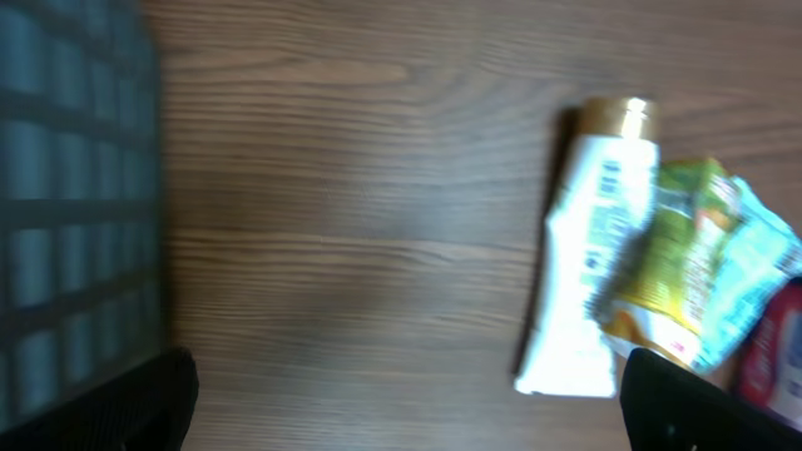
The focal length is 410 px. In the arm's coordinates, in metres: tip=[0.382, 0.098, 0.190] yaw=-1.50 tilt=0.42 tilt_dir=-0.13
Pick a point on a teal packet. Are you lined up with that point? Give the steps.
Teal packet: at (761, 256)
Where the gripper would land: (376, 262)
Error right in the picture ~ 0.267 m
Error up in the picture ~ 0.007 m
Picture right, in the arm's axes = (cos(yaw), sin(yaw)) = (cos(-1.50), sin(-1.50)) = (0.071, -0.997)
Picture up, in the arm's axes = (-sin(yaw), cos(yaw)) = (0.997, 0.071)
Move = error right * picture right + error up * picture up = 0.267 * (0.071, -0.997) + 0.007 * (0.997, 0.071) = (0.026, -0.266) m
Goal = tip + move = (0.382, 0.098) + (0.026, -0.266) = (0.408, -0.168) m
Distance to move = sqrt(0.026**2 + (-0.266)**2) = 0.267 m
Lined up (within 0.02 m)? 0.267 >= 0.02, so no
